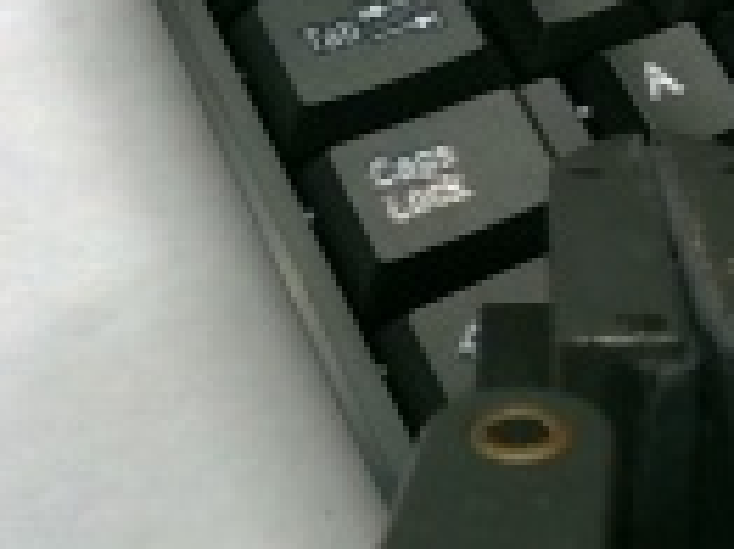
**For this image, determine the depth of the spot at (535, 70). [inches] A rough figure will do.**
approximately 5 in

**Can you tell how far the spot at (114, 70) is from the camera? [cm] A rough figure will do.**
approximately 15 cm

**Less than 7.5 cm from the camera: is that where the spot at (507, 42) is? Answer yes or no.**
no

